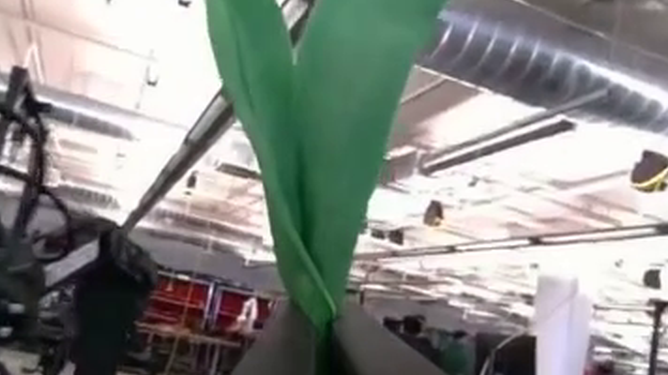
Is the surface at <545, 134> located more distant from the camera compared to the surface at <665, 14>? Yep
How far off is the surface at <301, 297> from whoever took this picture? 0.10 metres
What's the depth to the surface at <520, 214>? 5.31 metres
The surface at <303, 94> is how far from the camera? 0.11 metres
